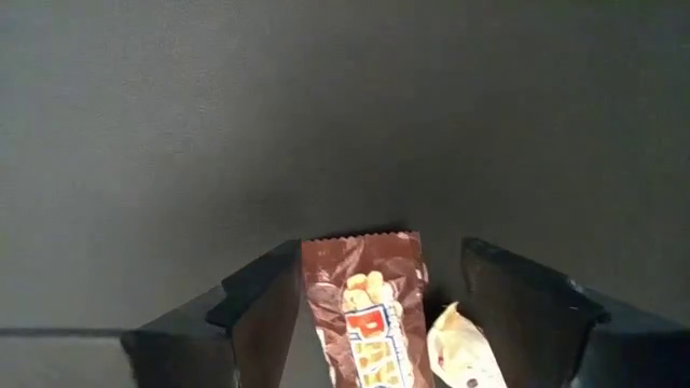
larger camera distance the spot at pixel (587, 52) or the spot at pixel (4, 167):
The spot at pixel (587, 52)
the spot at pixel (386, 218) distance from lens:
0.126 metres
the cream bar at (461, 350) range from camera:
0.126 metres
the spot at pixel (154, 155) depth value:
0.107 metres
